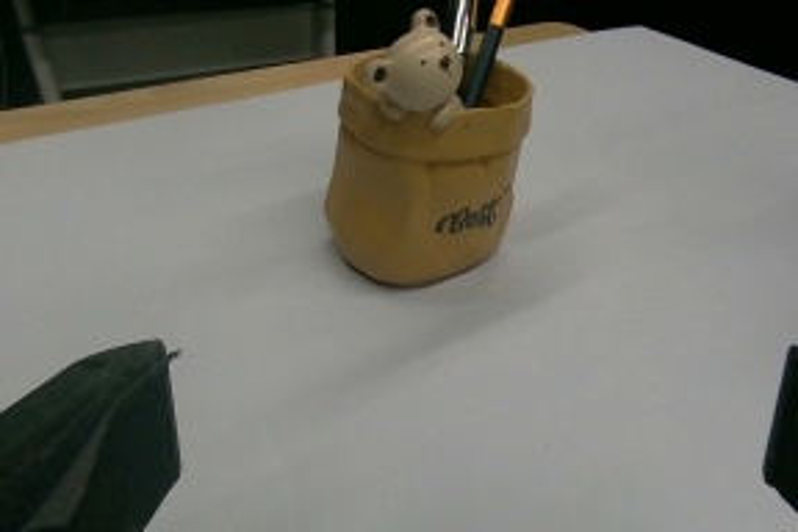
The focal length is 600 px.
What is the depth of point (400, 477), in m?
0.19
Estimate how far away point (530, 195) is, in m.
0.33
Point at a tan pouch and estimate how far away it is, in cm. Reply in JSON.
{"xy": [419, 187], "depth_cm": 22.9}
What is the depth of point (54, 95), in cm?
141.4
